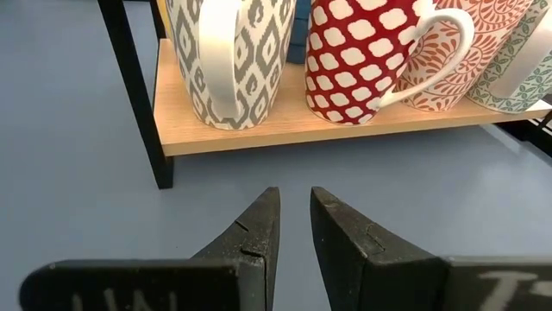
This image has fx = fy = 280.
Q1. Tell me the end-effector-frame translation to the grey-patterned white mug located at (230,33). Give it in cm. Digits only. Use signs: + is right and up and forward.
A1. [-3.4, 6.4, 6.2]

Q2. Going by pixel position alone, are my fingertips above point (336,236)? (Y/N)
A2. Y

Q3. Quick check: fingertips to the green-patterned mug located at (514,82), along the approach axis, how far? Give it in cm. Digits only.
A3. 15.5

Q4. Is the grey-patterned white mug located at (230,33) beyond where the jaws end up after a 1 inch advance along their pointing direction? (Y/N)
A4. Y

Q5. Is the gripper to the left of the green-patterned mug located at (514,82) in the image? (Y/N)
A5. Y

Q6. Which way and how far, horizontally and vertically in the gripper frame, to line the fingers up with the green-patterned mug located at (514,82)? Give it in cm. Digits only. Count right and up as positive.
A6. [20.0, 2.9]

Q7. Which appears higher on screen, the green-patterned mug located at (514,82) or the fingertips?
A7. the green-patterned mug located at (514,82)

